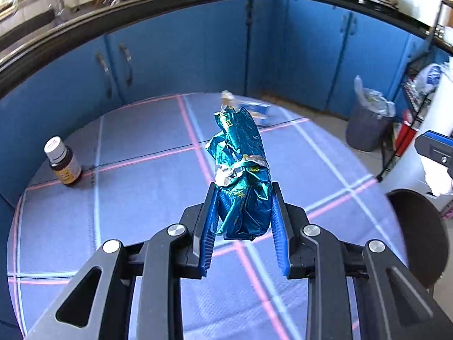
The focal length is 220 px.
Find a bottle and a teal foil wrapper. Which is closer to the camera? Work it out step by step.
Bottle: at (62, 161), depth ~ 22.1 cm
Teal foil wrapper: at (244, 182), depth ~ 10.6 cm
Depths: 10.6 < 22.1
Answer: teal foil wrapper
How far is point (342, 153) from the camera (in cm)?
32.8
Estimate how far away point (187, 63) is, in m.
0.646
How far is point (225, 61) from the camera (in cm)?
87.4
